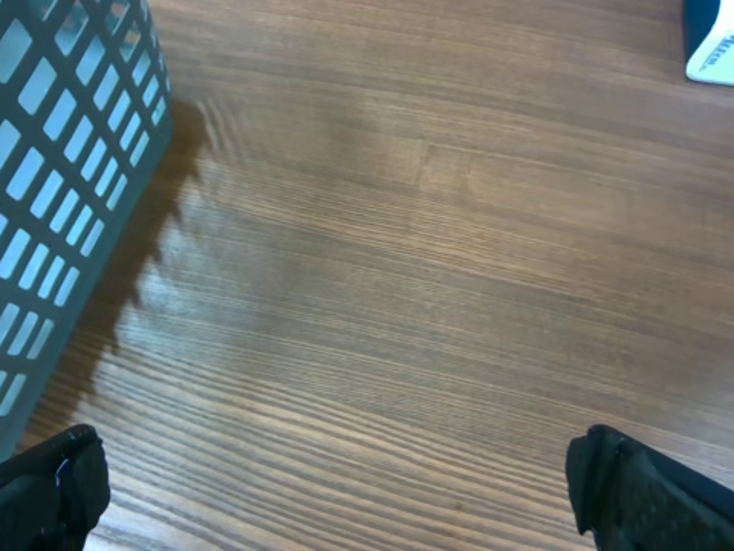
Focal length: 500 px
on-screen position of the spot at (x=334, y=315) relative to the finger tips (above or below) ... above
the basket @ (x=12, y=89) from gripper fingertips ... 22.5 cm
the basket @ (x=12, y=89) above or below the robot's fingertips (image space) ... above
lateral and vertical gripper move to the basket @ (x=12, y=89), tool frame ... left by 14.8 cm; up by 5.1 cm
